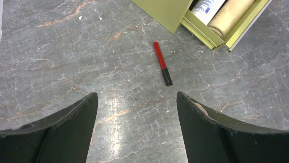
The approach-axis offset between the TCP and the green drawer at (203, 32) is 180 millimeters.
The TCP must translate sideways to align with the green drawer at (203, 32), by 130 millimeters to the right.
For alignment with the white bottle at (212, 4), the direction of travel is right.
